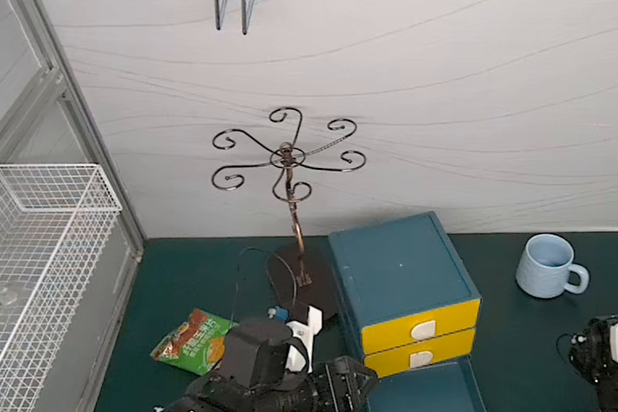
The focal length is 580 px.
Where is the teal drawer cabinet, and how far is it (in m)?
(409, 299), 0.851 m
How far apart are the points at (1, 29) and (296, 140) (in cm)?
44.7
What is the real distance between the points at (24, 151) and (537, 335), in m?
0.82
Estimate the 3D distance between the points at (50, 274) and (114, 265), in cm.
59.1
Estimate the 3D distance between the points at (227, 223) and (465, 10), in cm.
63.7
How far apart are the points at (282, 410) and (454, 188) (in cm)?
70.4
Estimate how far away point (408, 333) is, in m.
0.85
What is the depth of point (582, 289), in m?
1.11
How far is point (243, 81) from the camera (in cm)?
99.5
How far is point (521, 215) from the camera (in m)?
1.21
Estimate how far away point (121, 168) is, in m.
1.12
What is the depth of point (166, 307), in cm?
110.4
